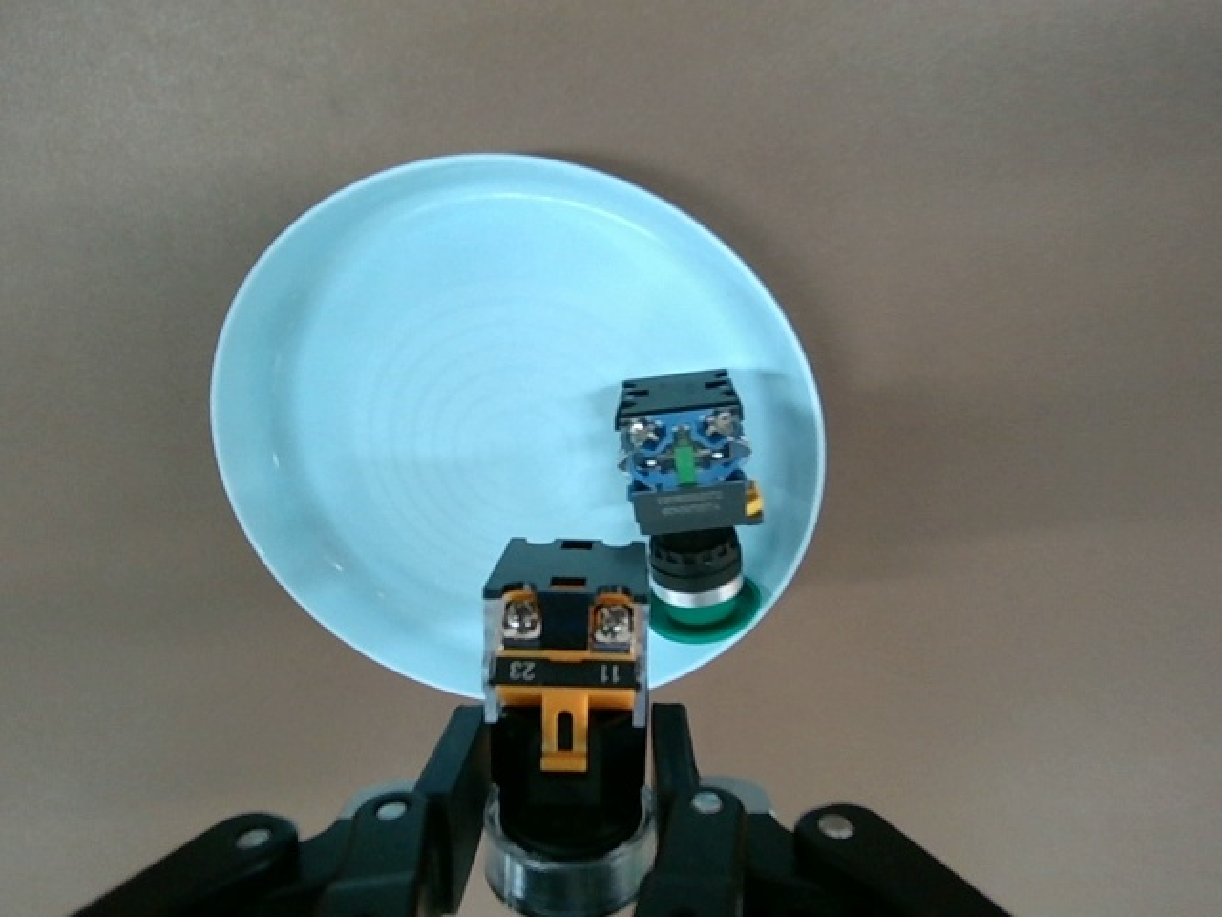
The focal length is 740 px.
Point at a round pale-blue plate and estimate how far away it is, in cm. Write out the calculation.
Location: (430, 344)
Opposite edges: (226, 487), (795, 336)
Apparent size = sqrt((795 - 226)**2 + (487 - 336)**2) = 589 px
Real size ~ 18.0 cm
Depth = focal length * real size / apparent size = 740 * 18.0 / 589 = 22.6 cm
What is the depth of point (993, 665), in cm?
27.1
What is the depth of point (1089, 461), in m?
0.23
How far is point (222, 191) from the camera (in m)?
0.21
